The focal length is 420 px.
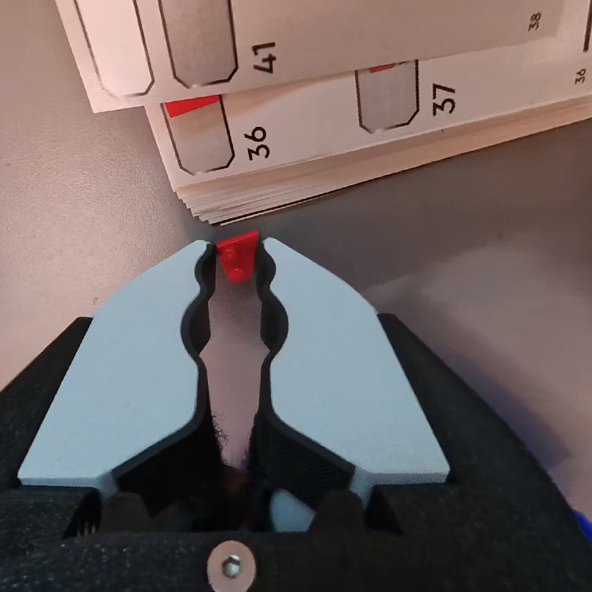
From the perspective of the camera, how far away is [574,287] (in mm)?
182

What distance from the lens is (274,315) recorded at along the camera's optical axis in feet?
0.323

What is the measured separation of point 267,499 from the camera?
18.6 cm

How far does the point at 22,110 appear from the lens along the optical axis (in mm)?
106

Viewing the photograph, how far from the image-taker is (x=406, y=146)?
0.135 m

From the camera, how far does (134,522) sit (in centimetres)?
5.6

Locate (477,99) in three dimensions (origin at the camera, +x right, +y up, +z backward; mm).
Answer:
(51, 58, -130)

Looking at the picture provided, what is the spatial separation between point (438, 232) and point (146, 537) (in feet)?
0.441

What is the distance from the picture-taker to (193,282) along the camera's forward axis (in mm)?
103

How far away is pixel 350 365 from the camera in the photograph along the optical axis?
0.279 ft

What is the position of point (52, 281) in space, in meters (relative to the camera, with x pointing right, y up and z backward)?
(-0.086, 0.005, -0.137)

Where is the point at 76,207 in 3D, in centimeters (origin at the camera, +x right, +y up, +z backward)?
(-7.1, 2.8, -12.5)

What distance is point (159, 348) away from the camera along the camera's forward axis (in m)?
0.084
